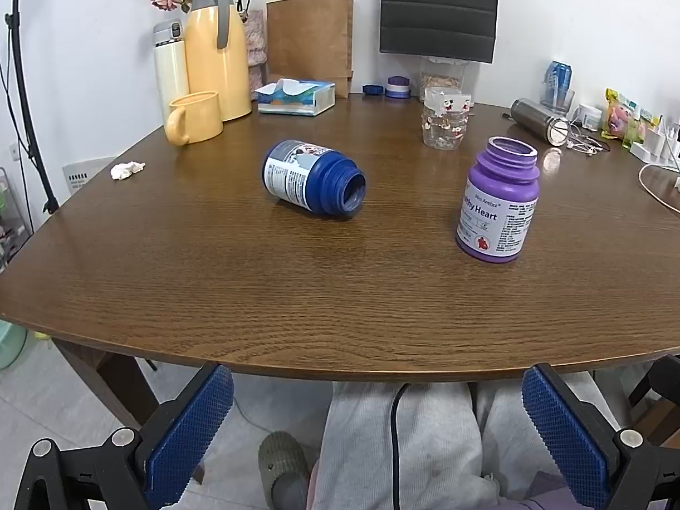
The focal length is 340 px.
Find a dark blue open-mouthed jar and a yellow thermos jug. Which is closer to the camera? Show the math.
Dark blue open-mouthed jar: at (313, 183), depth ≈ 29.4 cm
Yellow thermos jug: at (216, 53), depth ≈ 49.8 cm
Depths: 29.4 < 49.8
Answer: dark blue open-mouthed jar
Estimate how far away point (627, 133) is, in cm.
69.1
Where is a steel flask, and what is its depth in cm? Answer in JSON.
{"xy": [541, 120], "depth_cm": 57.6}
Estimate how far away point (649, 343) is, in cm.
21.9
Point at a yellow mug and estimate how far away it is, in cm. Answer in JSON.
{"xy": [194, 117], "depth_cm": 47.9}
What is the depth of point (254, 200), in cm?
35.5
